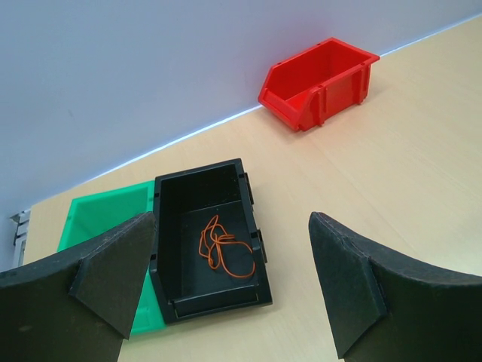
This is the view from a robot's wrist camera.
### Which way does the red bin at (317, 99) travel if it's shoved inward, toward the photo's middle, left or right?
left

### Which half of the photo could you skip when looking for the red bin at (317, 99), left or right?
left

